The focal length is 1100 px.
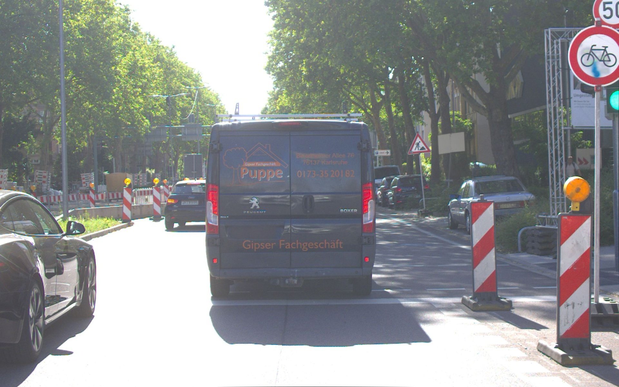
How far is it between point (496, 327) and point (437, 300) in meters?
2.25

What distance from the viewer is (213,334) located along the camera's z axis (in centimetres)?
1051

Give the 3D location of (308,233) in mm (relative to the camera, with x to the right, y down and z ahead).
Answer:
(11, 500, 12589)

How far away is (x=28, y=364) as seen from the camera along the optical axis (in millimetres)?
8396

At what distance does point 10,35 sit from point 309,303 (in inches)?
1984

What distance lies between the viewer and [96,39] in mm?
76230

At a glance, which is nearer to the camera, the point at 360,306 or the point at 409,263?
the point at 360,306

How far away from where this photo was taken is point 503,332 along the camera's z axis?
1059 cm

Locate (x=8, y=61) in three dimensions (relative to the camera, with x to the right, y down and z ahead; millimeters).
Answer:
(-18031, -7670, 66649)

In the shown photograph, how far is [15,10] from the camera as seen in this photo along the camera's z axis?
59472mm

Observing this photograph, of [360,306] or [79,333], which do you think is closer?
[79,333]

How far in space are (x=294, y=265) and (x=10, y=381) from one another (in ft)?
16.0

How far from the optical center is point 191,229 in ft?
99.3

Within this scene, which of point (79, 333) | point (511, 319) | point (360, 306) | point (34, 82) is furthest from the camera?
point (34, 82)

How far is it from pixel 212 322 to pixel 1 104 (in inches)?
2620

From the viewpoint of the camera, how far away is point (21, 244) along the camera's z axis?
899cm

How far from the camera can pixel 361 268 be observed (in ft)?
41.5

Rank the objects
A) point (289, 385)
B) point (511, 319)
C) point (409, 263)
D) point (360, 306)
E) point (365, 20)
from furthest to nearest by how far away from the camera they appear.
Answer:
point (365, 20) > point (409, 263) > point (360, 306) > point (511, 319) > point (289, 385)

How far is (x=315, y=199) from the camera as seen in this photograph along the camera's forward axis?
12.5 m

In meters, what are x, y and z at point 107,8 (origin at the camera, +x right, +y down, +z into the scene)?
(-13.18, -11.88, 72.87)

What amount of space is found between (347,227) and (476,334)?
264cm

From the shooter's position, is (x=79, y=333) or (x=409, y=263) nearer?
(x=79, y=333)

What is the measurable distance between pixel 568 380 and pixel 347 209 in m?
4.79
